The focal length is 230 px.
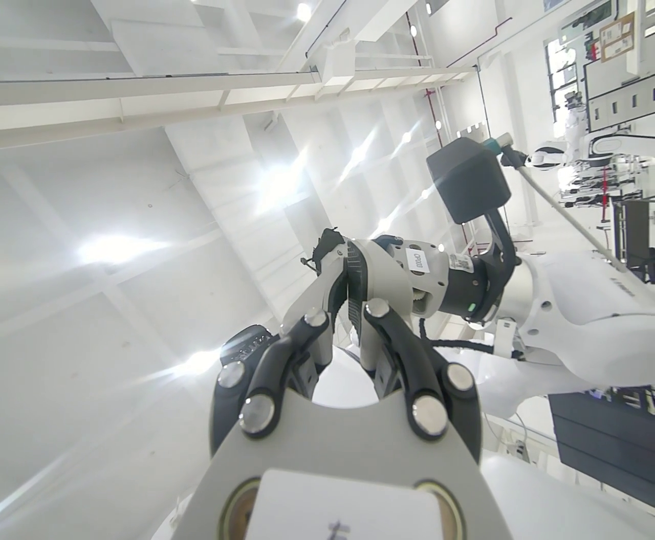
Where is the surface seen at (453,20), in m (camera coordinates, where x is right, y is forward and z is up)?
(2.378, 5.128, 5.230)

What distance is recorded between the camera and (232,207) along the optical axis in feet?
8.778

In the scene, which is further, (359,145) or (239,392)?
(359,145)

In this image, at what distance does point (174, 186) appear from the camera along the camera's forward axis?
2554mm

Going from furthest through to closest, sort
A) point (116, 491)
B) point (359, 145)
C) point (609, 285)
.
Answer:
point (359, 145)
point (116, 491)
point (609, 285)

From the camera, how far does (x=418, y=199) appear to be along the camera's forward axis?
5.596 meters

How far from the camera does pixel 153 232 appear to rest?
7.813ft

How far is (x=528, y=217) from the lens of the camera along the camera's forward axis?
5683 millimetres

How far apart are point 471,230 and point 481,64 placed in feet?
13.281

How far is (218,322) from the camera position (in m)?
2.769

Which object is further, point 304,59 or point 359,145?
point 359,145

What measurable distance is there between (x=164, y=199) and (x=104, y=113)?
848mm

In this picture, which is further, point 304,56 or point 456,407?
point 304,56

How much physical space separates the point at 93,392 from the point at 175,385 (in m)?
0.629

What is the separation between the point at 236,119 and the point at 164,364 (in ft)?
9.346

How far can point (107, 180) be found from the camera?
223.5cm

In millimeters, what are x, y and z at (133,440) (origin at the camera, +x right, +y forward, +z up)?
(-2094, 2231, -1842)

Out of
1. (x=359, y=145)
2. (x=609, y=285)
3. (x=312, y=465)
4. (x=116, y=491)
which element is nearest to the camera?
(x=312, y=465)

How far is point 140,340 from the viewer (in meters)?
2.309

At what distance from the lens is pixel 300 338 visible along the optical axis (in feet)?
0.279

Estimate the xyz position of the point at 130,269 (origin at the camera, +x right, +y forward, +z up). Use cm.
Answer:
(-214.0, 225.0, -16.7)

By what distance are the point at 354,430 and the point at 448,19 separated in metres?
7.750

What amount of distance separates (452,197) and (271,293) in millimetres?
3062
